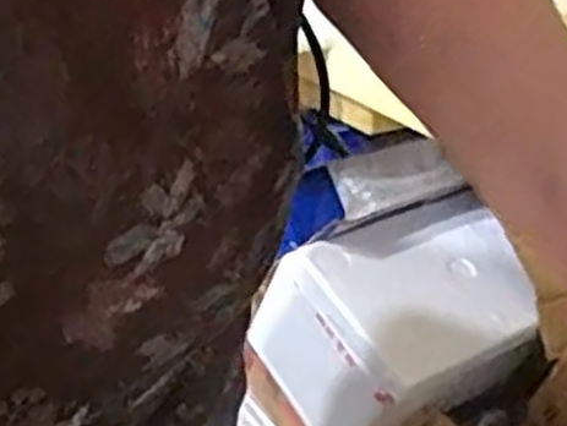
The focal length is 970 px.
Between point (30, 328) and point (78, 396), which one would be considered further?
point (78, 396)

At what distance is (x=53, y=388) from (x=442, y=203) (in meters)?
0.852

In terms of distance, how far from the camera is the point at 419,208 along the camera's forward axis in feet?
3.600

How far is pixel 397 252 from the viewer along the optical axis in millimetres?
1044

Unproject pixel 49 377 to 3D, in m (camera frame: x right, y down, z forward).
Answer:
(-0.070, 0.049, 0.289)

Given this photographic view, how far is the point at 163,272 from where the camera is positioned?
0.279 m

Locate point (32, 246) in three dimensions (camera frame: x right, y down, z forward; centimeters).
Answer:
(-6.3, 0.9, 24.1)

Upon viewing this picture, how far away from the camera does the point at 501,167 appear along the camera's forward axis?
33.7cm

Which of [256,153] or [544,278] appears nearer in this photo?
[256,153]

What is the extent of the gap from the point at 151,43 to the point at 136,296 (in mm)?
82

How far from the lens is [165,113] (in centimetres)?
24.8

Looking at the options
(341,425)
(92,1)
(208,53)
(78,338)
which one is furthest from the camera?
(341,425)

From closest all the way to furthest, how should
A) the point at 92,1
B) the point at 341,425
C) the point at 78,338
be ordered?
the point at 92,1 < the point at 78,338 < the point at 341,425

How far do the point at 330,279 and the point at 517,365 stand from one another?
294mm

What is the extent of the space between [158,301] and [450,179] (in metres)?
0.869

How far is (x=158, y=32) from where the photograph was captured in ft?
0.765

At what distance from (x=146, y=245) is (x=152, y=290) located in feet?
0.069

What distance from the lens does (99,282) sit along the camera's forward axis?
268 millimetres

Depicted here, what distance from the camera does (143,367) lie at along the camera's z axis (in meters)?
0.315

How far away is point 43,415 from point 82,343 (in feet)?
0.113

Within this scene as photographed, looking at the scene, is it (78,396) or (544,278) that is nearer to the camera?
(78,396)

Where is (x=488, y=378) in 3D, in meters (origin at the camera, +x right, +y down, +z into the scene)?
(0.238, 0.193, 1.162)

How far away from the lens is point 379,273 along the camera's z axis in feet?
3.342
